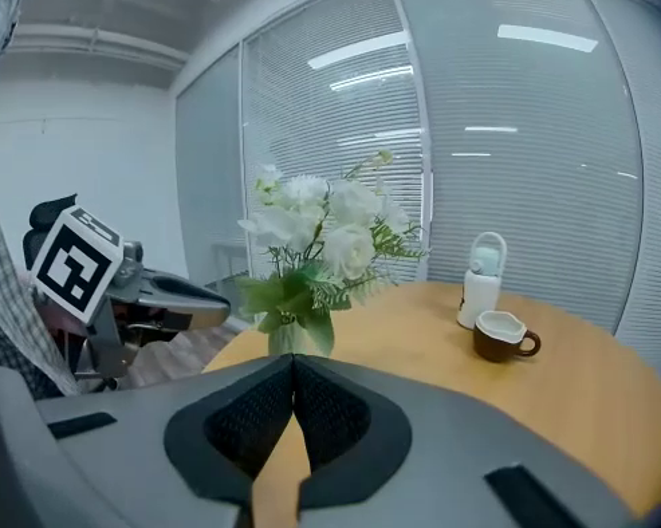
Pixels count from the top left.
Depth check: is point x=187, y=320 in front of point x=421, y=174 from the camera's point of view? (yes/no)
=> Yes
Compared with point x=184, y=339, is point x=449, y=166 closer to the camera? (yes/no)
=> Yes
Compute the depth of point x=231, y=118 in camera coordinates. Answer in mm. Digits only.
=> 1122
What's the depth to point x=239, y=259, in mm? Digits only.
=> 1402
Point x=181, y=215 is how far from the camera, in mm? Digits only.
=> 1660
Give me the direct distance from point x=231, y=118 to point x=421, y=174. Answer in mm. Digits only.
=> 1286
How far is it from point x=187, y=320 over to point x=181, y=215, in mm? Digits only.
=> 2080
